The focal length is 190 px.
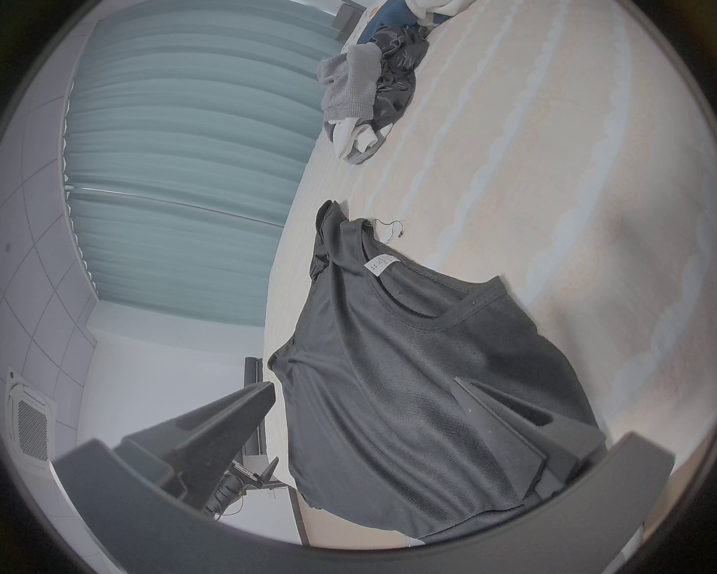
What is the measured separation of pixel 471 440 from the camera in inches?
3.67

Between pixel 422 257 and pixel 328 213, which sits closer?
pixel 422 257

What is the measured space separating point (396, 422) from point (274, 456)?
2.619 feet

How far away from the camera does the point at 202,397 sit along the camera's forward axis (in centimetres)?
184.4

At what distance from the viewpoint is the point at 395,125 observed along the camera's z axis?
0.792 ft

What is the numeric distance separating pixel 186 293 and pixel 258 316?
967 mm

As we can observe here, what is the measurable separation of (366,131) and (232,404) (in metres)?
0.354

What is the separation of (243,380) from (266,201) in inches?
89.92

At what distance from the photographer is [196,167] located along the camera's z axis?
1.054 meters

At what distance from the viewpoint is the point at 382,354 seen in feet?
0.625

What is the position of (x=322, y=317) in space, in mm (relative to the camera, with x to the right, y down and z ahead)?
(-64, 54, 346)

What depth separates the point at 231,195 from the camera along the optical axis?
1310mm

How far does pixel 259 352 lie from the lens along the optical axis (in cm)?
239.3

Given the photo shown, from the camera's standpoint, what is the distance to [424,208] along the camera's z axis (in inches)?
6.93

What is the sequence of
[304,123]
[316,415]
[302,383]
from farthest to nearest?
[304,123] → [302,383] → [316,415]

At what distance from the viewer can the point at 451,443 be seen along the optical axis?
0.340 feet

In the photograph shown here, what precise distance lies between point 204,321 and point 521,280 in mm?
3068

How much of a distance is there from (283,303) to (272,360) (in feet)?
0.938

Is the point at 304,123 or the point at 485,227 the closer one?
the point at 485,227

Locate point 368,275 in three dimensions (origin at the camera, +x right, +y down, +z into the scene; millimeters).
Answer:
(12, -14, 226)

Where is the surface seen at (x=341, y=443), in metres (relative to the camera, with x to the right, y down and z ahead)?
(-0.022, 0.213, 0.221)

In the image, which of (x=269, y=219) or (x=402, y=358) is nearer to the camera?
(x=402, y=358)

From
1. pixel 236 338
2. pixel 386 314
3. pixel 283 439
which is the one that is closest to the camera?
pixel 386 314
